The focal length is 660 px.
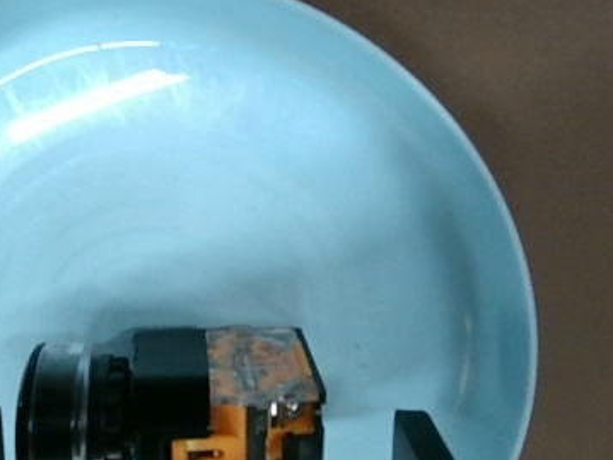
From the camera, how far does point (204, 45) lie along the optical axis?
0.147 meters

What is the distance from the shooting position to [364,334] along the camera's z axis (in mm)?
170

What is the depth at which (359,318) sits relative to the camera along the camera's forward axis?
0.554 feet

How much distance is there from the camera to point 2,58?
0.482 ft

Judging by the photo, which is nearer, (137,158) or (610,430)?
(137,158)

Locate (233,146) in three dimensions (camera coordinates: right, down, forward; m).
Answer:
(-0.018, -0.020, 0.156)

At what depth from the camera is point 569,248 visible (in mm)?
171

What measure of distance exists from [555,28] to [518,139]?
27 millimetres

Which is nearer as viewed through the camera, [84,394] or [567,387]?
[84,394]

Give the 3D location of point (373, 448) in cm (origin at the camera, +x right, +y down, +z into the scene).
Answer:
(1.7, 5.7, 17.8)

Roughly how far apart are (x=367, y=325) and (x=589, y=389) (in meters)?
0.062

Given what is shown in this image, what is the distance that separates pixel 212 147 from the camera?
0.156 metres

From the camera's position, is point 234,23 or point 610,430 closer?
point 234,23

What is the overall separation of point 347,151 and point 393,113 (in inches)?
0.55

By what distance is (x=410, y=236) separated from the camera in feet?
0.528

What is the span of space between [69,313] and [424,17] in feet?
0.377

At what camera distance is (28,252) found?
0.163 meters

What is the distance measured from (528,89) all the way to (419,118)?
3.2cm

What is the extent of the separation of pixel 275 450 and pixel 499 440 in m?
0.056

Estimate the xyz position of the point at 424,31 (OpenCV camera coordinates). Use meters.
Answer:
(0.027, -0.047, 0.156)

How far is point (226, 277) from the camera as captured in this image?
0.166 meters
